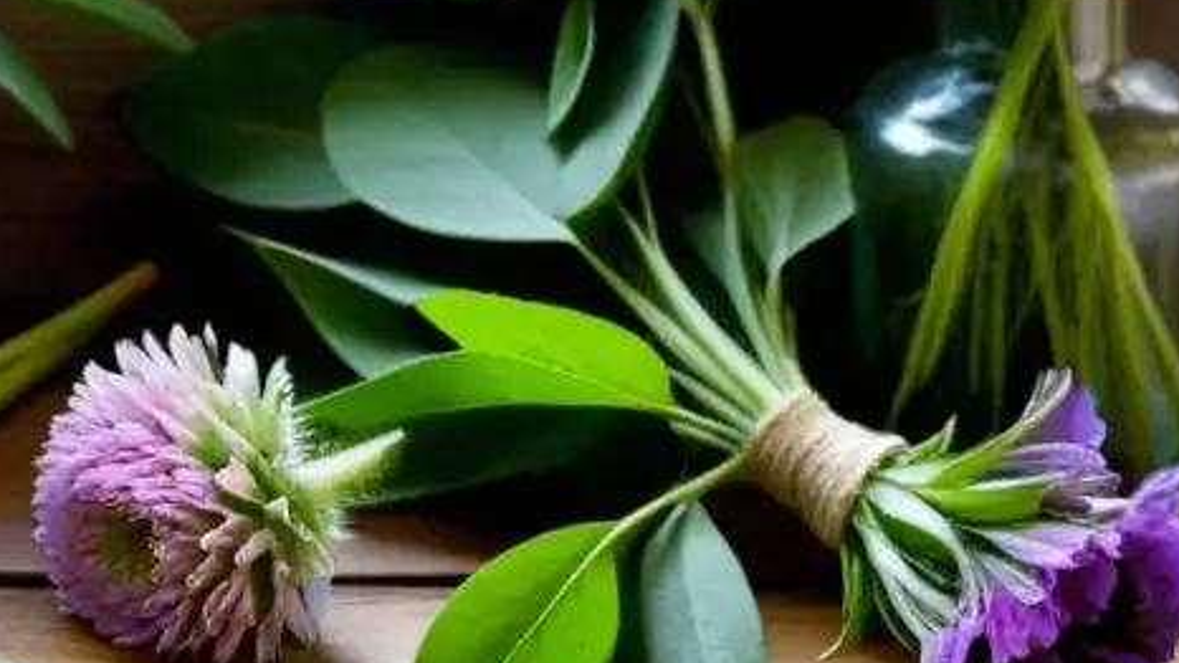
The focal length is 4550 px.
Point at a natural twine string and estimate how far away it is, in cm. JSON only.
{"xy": [813, 461], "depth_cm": 77.5}
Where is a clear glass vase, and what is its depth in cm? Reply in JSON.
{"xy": [1041, 216], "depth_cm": 81.3}
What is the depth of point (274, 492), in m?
0.762
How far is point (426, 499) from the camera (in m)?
0.837
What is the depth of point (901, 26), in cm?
90.5
